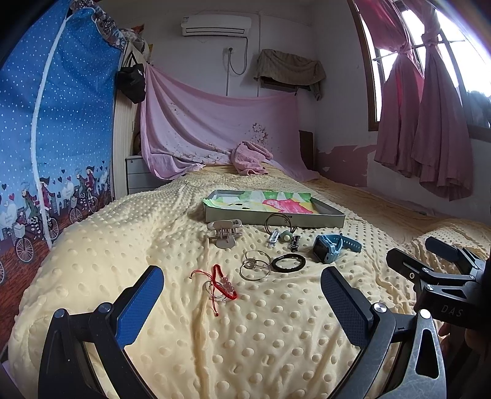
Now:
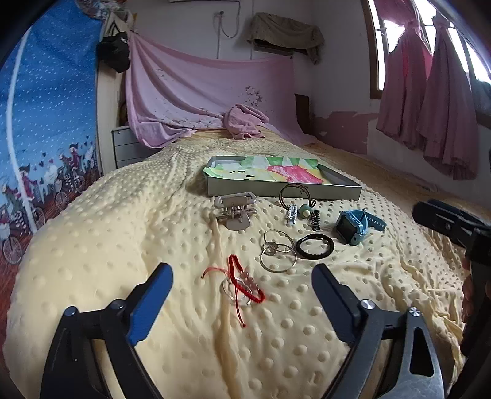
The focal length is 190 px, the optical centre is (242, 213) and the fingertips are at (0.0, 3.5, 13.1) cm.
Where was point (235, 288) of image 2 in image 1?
[214, 288]
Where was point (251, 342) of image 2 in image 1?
[220, 327]
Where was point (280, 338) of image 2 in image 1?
[243, 325]
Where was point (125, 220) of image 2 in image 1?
[135, 232]
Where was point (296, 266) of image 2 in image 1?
[268, 276]
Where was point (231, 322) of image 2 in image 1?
[207, 311]
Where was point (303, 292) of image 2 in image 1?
[269, 295]
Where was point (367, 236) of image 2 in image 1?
[341, 256]
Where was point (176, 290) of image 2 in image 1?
[169, 282]
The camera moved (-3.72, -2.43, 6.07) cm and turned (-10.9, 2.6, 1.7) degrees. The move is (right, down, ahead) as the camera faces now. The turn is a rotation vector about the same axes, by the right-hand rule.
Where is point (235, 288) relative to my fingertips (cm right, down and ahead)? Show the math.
In image 1: (214, 288)
Lens distortion: small
With the camera's turn undone = (214, 288) rotated by (10.9, -2.6, -1.7) degrees = (208, 250)
Parallax in y = 250 - 288 = -38 px
Pixels from centre = 250 - 213 = 37 px
Depth = (focal length * move down - pixels from centre * move ahead) / parallax = (190 * (-2.43) - 37 * 6.07) / (-38) = (-461.7 - 224.59) / (-38) = -686.29 / (-38) = 18.1 cm
Right of the camera: about -0.7 cm
Down from the camera: about 7.5 cm
Offset = (right, down, depth) - fingertips = (-0.7, 7.5, 18.1) - (0.0, 3.5, 13.1) = (-0.7, 4.0, 5.0) cm
Between the fingers? no
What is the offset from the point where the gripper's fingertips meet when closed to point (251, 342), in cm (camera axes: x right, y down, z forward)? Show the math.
In image 1: (220, 327)
Lens distortion: too large to triangulate
Depth by eye: about 13.8 cm
Right of the camera: about 0.8 cm
Down from the camera: about 11.3 cm
Offset = (right, down, depth) - fingertips = (0.8, 11.3, 13.8) - (0.0, 3.5, 13.1) = (0.8, 7.8, 0.7) cm
Between the fingers? no
